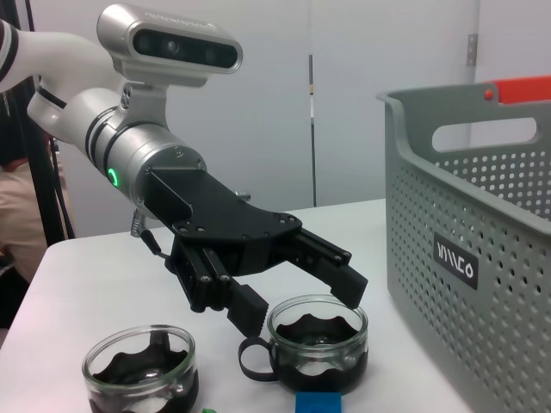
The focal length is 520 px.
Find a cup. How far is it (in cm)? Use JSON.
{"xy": [140, 370], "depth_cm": 39.0}
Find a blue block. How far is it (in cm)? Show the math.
Location: (322, 400)
Opposite edges: (295, 402), (340, 402)
Size in the image = 340 − 295 = 45 px
Physical size ≈ 3.1 cm
Distance from the camera = focal length × physical size ÷ size in the image = 520 × 3.1 ÷ 45 = 35.8 cm
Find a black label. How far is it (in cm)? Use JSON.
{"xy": [452, 257], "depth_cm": 35.1}
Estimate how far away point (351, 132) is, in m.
0.834
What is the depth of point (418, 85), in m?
0.822
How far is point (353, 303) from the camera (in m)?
0.324
